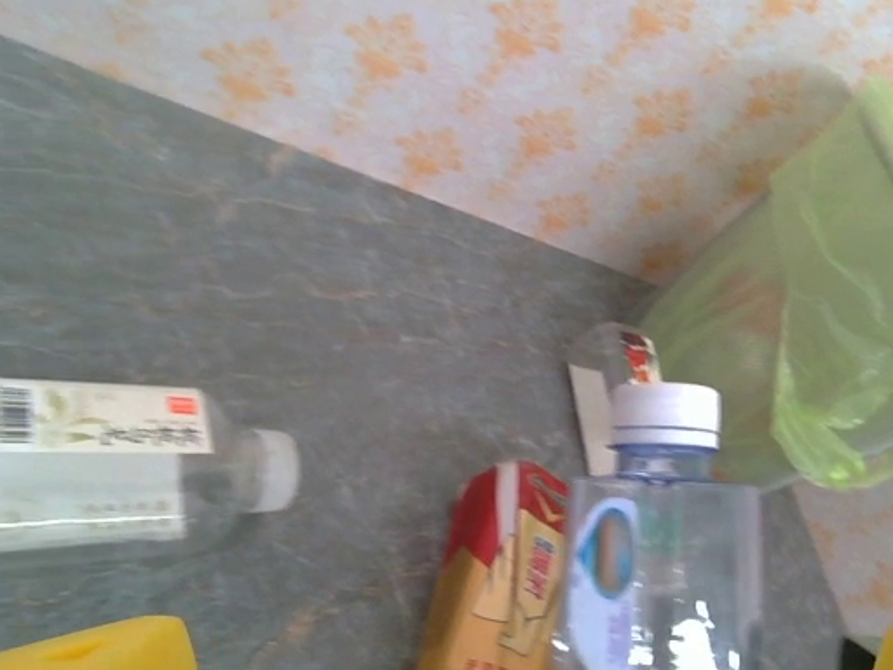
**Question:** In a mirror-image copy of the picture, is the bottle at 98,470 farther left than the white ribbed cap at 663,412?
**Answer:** no

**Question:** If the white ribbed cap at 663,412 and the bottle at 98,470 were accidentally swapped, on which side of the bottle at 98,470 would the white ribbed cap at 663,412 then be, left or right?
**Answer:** left

